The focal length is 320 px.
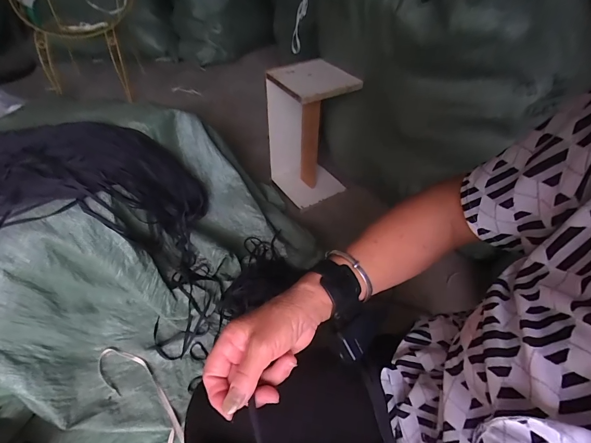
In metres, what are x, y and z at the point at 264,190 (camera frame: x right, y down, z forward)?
(-0.114, -0.114, 1.154)

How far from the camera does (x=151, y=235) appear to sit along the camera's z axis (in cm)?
81.2

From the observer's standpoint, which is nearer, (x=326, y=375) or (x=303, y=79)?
(x=326, y=375)

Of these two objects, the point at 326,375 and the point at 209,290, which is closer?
the point at 326,375

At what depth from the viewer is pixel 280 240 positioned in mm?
965

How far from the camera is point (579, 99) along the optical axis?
0.726 feet

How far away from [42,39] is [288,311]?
1.879 meters

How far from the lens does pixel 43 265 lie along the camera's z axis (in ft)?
2.036

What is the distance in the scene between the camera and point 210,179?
3.279 ft

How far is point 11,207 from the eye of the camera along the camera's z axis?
616 mm

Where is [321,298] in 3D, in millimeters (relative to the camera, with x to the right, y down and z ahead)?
(25, 75, 312)

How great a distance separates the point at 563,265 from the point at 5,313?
835 mm

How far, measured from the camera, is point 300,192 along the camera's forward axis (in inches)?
51.00

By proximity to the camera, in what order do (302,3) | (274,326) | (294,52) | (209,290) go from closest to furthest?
(274,326), (209,290), (302,3), (294,52)

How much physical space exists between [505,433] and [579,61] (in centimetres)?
81.8

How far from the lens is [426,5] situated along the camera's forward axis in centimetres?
70.6

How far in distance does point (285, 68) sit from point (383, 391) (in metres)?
0.909

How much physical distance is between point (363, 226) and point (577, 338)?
1.058 m

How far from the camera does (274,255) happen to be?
3.138ft

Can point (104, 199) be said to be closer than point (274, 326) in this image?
No

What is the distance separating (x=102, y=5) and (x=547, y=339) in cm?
279.2

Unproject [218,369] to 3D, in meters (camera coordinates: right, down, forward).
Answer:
(-0.072, 0.138, 0.296)

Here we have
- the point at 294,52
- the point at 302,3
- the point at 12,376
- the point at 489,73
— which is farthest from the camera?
the point at 294,52
